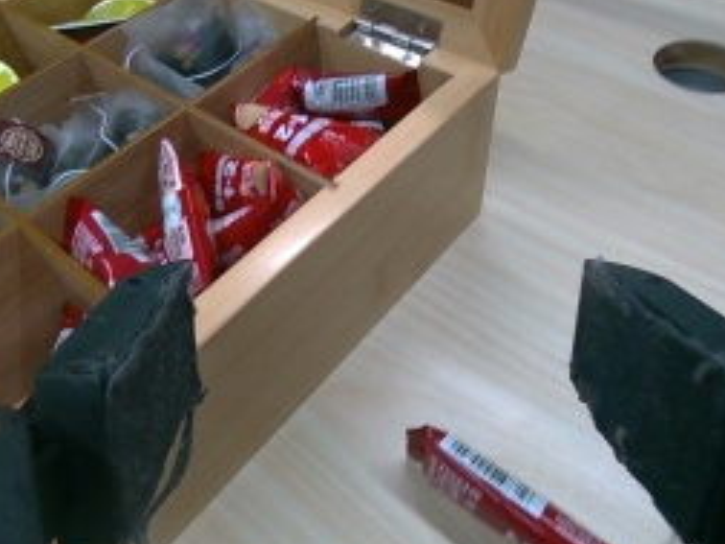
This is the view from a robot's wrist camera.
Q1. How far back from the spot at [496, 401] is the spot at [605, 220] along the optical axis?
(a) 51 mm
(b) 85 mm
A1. a

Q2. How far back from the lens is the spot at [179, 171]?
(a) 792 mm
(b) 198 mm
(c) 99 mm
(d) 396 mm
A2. b

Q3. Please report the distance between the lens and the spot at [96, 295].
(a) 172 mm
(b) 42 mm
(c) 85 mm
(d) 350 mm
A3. a

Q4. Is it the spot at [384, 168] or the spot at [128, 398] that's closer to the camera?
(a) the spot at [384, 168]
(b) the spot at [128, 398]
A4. b

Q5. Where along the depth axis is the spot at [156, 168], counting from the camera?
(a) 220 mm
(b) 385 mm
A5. a

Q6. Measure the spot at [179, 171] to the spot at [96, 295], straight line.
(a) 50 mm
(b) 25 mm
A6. a

